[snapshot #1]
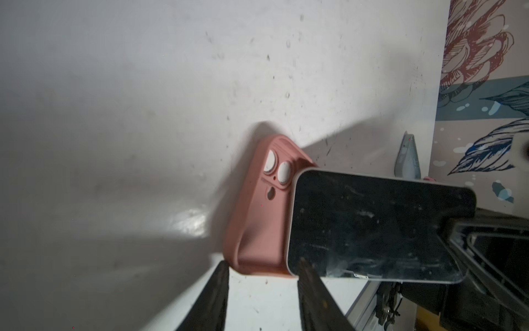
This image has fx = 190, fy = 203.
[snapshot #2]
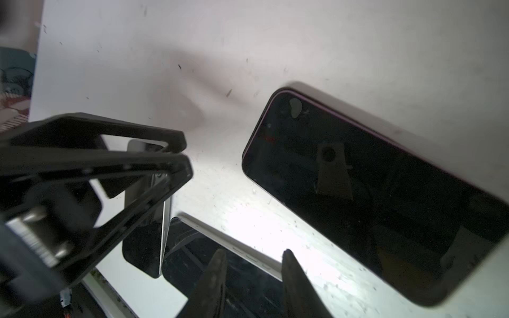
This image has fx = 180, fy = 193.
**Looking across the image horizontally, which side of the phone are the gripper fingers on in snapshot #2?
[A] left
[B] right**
A

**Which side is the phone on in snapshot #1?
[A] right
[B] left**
A

